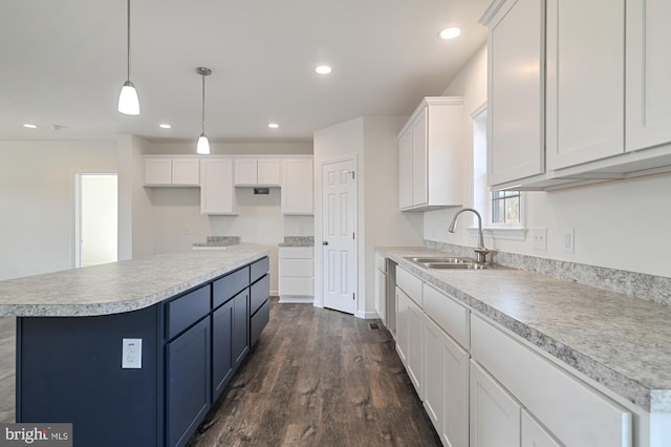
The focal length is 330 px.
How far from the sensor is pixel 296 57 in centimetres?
279

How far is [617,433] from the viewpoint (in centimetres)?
63

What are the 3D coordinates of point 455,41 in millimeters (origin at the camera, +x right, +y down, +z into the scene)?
(924, -1400, 2533)

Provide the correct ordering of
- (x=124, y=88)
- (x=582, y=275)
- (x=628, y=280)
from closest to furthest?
(x=628, y=280) → (x=582, y=275) → (x=124, y=88)

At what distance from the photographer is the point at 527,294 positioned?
4.26ft

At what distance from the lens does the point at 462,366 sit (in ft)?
4.60

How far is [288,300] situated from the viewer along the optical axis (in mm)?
5203

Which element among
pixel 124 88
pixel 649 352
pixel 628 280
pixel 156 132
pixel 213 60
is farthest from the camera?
pixel 156 132

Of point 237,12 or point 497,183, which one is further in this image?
point 237,12

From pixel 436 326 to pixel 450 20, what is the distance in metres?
2.03

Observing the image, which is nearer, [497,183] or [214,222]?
[497,183]

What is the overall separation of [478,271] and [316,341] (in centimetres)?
205

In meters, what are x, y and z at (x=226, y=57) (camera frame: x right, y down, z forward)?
(-0.92, -1.41, 2.79)

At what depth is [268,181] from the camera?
531cm

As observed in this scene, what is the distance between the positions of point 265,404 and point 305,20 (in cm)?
265

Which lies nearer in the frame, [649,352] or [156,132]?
[649,352]

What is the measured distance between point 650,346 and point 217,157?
545 centimetres

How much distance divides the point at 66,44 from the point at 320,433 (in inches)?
134

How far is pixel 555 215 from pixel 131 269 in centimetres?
243

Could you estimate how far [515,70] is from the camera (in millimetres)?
1547

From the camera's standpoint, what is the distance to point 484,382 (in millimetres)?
1203

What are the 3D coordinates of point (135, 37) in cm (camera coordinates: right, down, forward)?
(-151, -140, 248)

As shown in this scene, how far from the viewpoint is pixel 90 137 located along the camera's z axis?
17.6 feet
